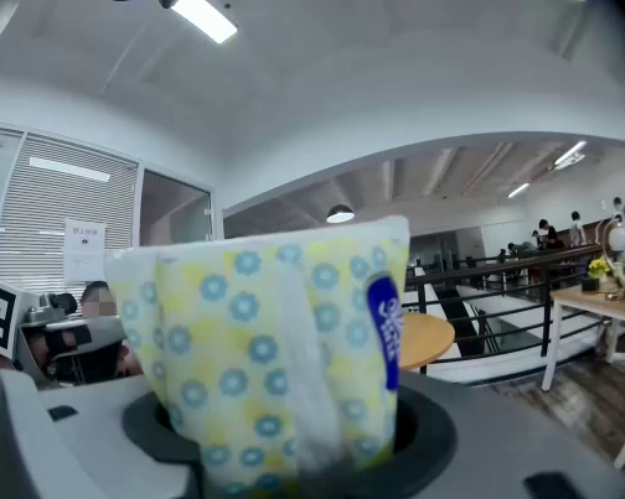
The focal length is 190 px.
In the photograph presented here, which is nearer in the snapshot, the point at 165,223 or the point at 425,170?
the point at 165,223

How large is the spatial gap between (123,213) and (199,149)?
1.34 meters

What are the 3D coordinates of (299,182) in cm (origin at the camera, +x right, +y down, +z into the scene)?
(-12.6, -71.1, 194.5)

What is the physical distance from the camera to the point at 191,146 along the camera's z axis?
1878mm

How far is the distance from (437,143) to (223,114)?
2.69 meters

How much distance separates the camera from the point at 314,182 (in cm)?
197.5

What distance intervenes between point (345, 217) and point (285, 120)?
186.7cm

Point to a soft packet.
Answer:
(270, 354)

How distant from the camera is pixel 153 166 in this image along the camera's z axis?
1384mm

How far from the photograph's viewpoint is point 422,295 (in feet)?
4.75

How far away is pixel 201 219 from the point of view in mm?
1987

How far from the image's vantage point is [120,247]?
1020mm

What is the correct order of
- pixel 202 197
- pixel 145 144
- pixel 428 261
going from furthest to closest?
pixel 428 261 > pixel 202 197 > pixel 145 144

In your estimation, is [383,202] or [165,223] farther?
[383,202]

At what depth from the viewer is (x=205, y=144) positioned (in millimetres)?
2088

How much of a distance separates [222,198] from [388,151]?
1951mm

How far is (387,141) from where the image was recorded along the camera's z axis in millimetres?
1578

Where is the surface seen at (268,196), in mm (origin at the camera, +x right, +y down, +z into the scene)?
(-501, -632, 2119)
